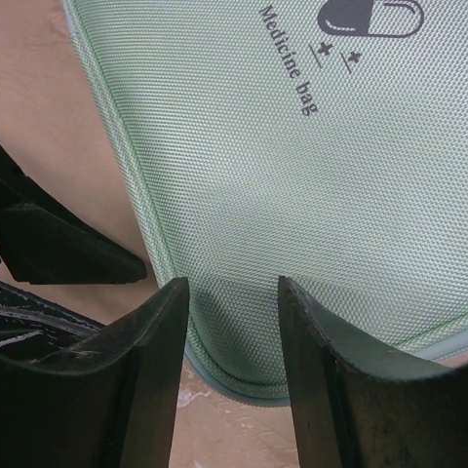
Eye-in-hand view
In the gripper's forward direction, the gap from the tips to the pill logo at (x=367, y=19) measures 8.1 centimetres.
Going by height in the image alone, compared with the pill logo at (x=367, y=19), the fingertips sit lower.
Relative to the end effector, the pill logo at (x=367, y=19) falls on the right.
